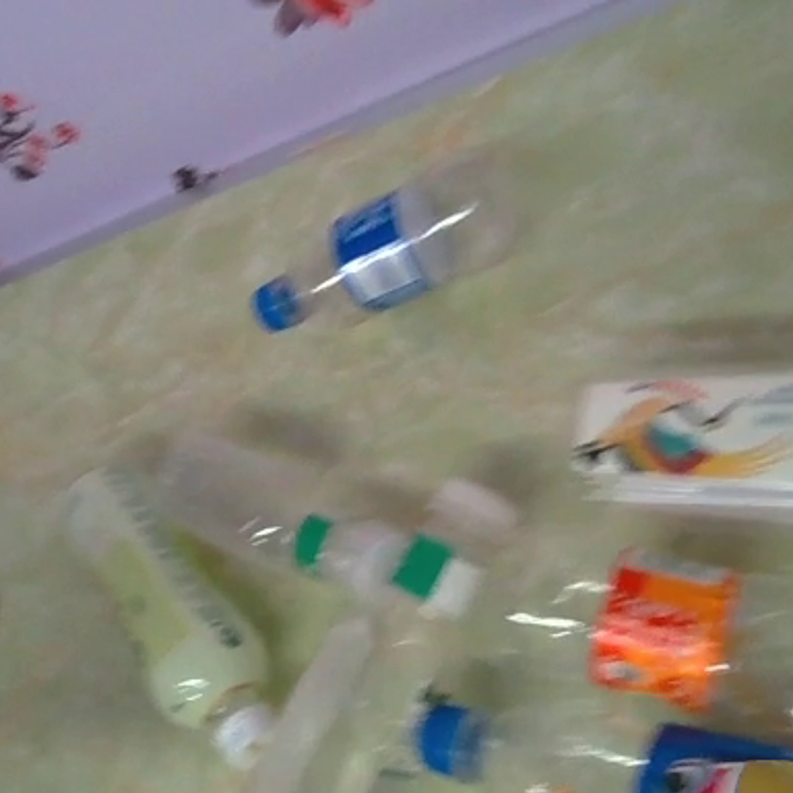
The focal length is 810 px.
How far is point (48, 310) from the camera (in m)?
0.73
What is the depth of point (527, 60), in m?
0.49
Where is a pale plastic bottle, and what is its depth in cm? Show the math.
Location: (442, 226)
Endpoints: (258, 319), (507, 194)
Size in the image = sqrt((507 - 258)^2 + (319 - 194)^2) = 279 px
Real size ≈ 16.4 cm
Distance from the camera = focal length * real size / size in the image = 810 * 16.4 / 279 = 47.6 cm
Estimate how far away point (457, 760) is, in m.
0.33
